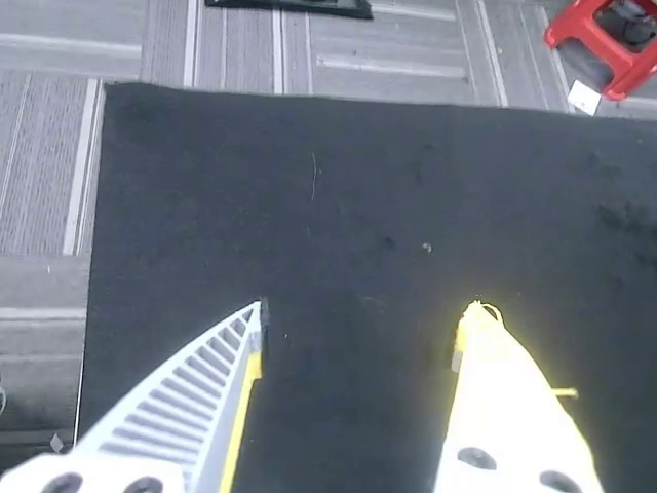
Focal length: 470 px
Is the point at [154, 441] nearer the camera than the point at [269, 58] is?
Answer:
Yep.
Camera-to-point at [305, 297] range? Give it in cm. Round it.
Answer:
Roughly 34 cm.
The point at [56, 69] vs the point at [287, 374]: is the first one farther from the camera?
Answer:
Yep.
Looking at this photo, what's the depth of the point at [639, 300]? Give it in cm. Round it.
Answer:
Roughly 38 cm.
